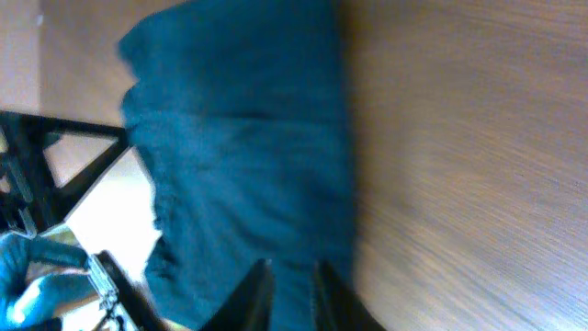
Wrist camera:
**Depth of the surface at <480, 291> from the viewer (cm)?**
18.4 cm.

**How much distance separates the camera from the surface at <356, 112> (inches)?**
8.8 in.

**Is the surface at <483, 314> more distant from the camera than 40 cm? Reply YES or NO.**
NO.

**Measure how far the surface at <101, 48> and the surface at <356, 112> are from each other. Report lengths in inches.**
16.8 in.

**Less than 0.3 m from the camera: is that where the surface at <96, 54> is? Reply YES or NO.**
NO.

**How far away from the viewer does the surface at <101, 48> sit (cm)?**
44.7 cm.

